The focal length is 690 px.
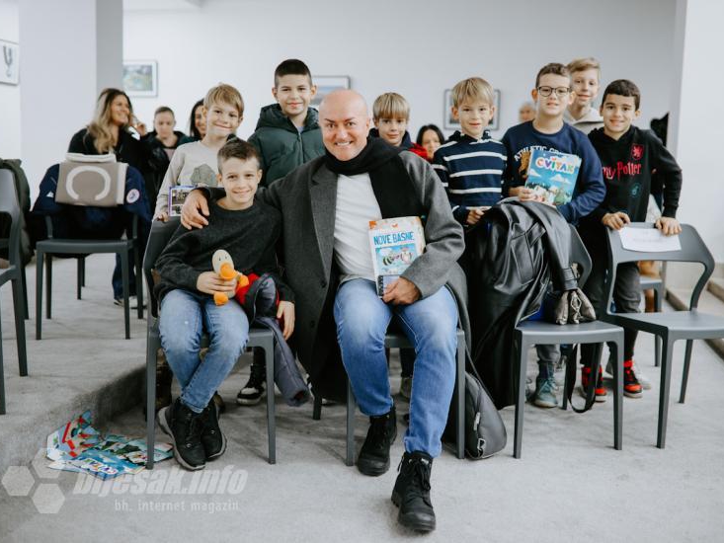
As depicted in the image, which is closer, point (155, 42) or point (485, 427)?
point (485, 427)

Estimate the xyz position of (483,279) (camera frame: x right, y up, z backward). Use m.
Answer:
(0.44, -0.03, -2.49)

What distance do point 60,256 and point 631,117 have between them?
3.25 metres

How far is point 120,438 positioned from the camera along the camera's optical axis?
95.9 inches

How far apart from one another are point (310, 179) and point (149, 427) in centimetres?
99

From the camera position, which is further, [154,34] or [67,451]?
[154,34]

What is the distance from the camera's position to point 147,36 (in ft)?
30.5

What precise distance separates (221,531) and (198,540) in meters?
0.07

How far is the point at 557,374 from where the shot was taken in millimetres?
3310

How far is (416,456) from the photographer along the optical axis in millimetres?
2013

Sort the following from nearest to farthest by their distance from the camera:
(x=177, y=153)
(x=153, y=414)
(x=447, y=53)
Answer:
(x=153, y=414) → (x=177, y=153) → (x=447, y=53)

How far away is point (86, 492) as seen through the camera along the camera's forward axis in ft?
6.69

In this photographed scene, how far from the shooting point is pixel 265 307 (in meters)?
2.28

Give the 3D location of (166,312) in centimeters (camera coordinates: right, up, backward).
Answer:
(-62, -13, -220)

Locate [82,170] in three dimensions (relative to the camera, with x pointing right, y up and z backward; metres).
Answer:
(-1.46, 0.53, -3.62)

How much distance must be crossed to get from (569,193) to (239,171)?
1.31 metres

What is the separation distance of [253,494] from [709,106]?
175 inches

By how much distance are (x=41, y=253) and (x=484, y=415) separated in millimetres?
2394

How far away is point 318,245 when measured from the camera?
2353mm

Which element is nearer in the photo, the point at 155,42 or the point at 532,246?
the point at 532,246

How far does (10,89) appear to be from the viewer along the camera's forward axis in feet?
31.5

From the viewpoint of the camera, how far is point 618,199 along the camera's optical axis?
9.76 feet

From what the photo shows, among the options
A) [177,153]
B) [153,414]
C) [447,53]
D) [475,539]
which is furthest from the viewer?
[447,53]
